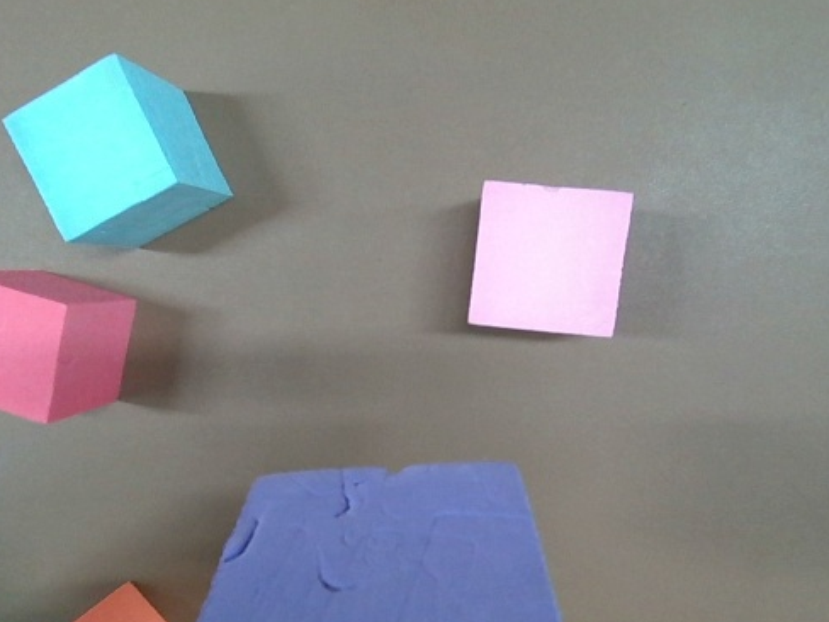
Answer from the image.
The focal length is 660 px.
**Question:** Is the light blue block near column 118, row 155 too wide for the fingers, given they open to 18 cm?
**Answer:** no

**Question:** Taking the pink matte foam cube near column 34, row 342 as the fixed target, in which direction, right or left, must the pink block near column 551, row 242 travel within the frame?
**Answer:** left

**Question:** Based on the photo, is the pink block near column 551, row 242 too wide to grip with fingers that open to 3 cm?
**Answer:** yes

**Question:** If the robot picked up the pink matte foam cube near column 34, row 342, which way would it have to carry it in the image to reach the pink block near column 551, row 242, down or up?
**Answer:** up

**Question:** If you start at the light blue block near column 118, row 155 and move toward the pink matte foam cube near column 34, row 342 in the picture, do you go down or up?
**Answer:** down

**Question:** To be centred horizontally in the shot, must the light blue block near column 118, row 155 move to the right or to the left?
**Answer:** right

